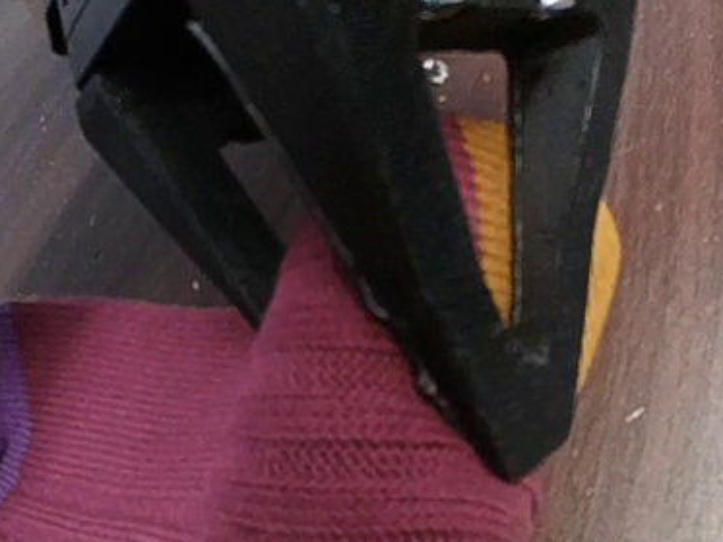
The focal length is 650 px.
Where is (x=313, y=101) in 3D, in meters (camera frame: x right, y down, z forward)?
(-0.005, -0.016, 0.060)

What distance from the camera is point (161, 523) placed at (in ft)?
0.378

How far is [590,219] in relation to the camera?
87 mm

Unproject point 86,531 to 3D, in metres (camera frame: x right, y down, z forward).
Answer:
(-0.056, 0.053, 0.117)

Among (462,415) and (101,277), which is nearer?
(462,415)

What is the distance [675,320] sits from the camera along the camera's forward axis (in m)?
0.117

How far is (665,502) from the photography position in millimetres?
100

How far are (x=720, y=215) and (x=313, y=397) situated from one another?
100 millimetres

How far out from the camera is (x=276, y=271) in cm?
10.4

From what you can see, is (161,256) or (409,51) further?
(161,256)

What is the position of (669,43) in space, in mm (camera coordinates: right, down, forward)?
(83, -61, 156)

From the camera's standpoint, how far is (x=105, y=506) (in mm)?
120

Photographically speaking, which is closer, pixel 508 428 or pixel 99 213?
pixel 508 428

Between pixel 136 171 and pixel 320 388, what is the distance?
0.161 ft

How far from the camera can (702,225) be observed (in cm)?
12.6

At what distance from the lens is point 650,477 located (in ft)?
0.337

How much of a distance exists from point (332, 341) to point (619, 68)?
56mm

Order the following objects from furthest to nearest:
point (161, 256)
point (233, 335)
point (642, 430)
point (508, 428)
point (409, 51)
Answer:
1. point (161, 256)
2. point (233, 335)
3. point (642, 430)
4. point (508, 428)
5. point (409, 51)

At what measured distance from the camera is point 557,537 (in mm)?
102

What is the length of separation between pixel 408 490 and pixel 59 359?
102 millimetres

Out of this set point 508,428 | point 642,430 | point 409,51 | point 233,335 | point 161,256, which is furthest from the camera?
point 161,256

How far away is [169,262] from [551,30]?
0.365 feet

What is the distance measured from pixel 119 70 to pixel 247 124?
0.077ft
